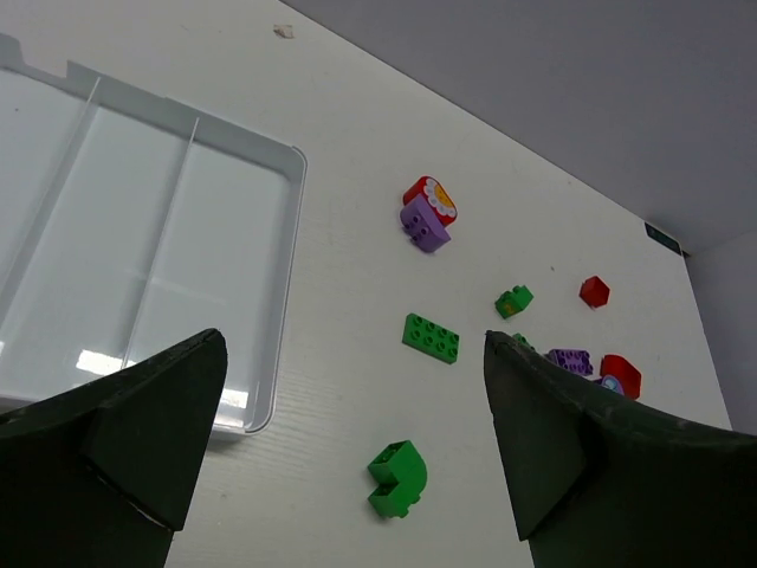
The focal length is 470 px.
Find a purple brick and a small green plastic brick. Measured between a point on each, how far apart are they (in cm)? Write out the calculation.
Purple brick: pixel (424, 227), depth ≈ 51.6 cm
Small green plastic brick: pixel (424, 336), depth ≈ 47.8 cm
Difference in the image plane ≈ 11.7 cm
Depth difference = 51.6 - 47.8 = 3.8 cm
Distance = √(difference in the image plane² + depth difference²) = √(11.7² + 3.8²) = 12.3 cm
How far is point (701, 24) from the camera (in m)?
0.555
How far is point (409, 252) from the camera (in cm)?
52.5
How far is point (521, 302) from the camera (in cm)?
54.3
